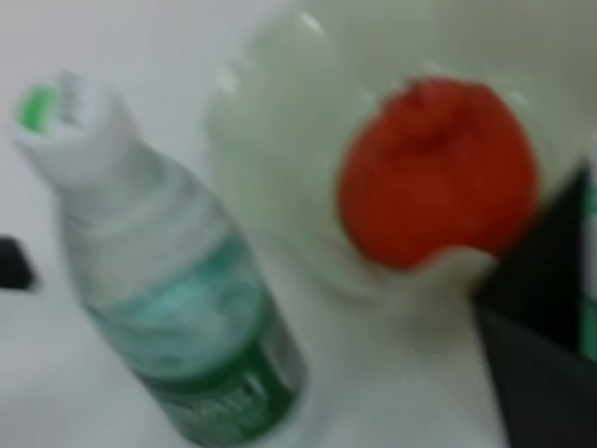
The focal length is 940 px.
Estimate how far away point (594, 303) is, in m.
0.304
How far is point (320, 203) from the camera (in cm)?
45.6
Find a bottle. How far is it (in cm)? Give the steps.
Pixel: (165, 276)
Edge pixels: (93, 319), (237, 228)
Apparent span = √((237 − 93)² + (319 − 228)²) = 170 px
Physical span ≈ 5.6 cm
Distance = focal length × physical span / apparent span = 940 × 5.6 / 170 = 31.0 cm
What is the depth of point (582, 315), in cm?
32.5
